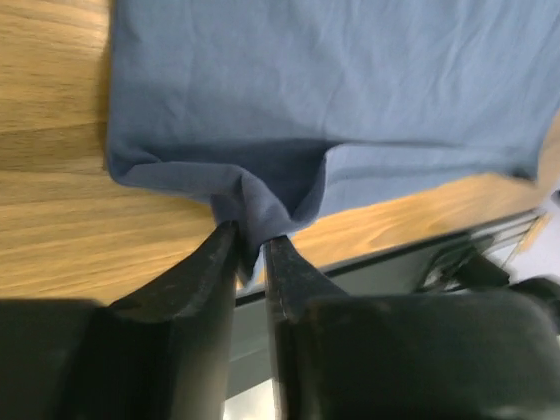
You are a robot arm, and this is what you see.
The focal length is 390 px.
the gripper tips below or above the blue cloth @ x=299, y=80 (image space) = below
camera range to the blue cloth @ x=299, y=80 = 20 cm
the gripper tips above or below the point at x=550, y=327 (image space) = above
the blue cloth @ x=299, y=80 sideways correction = 2 cm to the right
